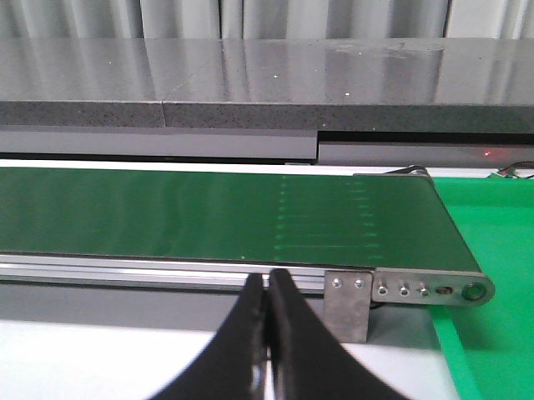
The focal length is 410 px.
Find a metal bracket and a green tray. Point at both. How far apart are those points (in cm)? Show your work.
Metal bracket: at (350, 304), depth ≈ 30.4 cm
Green tray: at (492, 251), depth ≈ 41.4 cm
Offset in the image plane ≈ 16.6 cm
Depth offset = 41.4 - 30.4 = 11.0 cm
Distance = sqrt(offset in the image plane^2 + depth offset^2) = sqrt(16.6^2 + 11.0^2) = 19.9 cm
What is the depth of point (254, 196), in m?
0.386
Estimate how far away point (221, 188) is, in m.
0.400
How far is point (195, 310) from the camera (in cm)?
35.7
